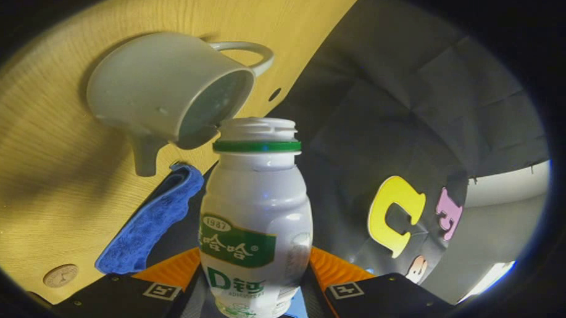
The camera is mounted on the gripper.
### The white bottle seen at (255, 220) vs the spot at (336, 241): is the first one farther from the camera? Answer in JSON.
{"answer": false}

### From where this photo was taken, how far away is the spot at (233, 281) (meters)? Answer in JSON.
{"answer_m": 0.077}

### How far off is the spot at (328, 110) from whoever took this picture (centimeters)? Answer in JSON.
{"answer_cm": 64.7}

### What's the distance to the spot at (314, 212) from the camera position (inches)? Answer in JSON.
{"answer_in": 20.2}

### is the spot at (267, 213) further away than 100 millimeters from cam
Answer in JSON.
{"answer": false}

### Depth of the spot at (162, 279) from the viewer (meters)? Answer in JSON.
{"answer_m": 0.063}

